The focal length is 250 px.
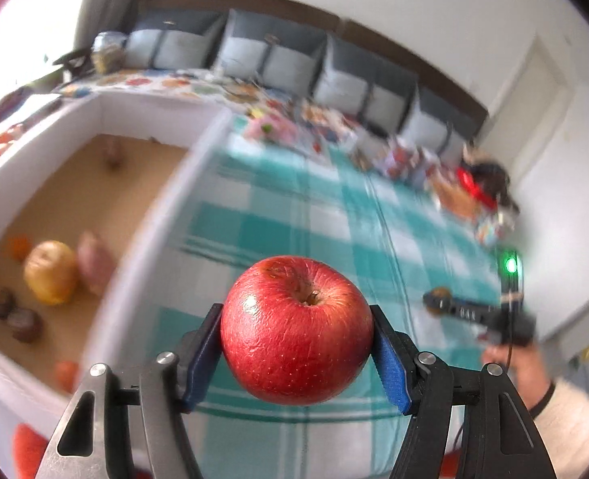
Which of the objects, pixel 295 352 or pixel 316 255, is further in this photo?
pixel 316 255

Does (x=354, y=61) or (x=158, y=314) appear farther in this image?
(x=354, y=61)

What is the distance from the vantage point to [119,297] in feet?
0.422

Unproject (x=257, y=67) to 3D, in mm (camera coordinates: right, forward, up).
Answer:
(-193, 1073, 908)

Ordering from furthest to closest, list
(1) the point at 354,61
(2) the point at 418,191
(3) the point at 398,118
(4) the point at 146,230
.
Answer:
(3) the point at 398,118 → (1) the point at 354,61 → (2) the point at 418,191 → (4) the point at 146,230

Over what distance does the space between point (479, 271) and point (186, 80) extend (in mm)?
1389

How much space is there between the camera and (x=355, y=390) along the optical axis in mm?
238

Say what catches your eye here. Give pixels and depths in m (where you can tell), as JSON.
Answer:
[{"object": "teal checked cloth", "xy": [298, 202], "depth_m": 0.427}, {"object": "red apple", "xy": [297, 329], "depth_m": 0.078}, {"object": "white-walled box", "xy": [149, 235], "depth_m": 0.167}, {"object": "yellow apple", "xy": [51, 273]}]

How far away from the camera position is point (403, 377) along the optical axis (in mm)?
64

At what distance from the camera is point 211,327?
0.296 feet

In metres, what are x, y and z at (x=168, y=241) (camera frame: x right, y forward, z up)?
(-0.113, 0.203, -0.002)

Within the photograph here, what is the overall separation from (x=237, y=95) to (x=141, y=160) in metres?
0.764

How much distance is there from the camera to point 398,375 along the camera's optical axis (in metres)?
0.068

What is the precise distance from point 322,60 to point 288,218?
4.052ft

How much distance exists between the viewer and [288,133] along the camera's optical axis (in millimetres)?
526

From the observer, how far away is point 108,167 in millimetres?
318

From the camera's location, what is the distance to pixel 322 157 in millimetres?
553

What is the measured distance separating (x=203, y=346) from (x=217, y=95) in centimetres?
107.4
